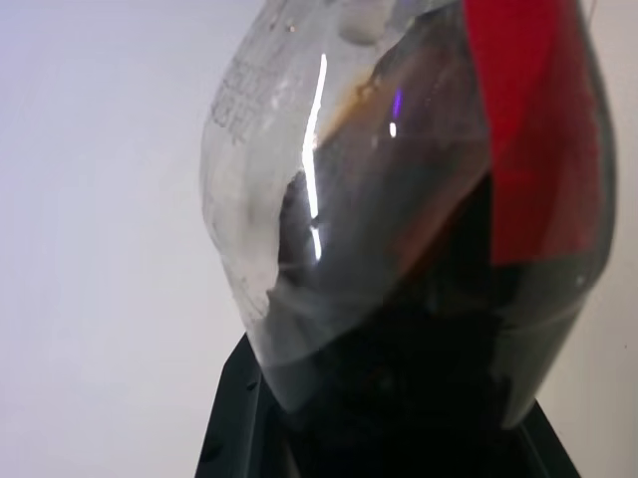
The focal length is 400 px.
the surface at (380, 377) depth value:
7.0 centimeters
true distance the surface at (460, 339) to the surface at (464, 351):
0.5 centimeters
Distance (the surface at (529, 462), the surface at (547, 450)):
0.4 centimeters
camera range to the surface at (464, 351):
7.6 centimeters
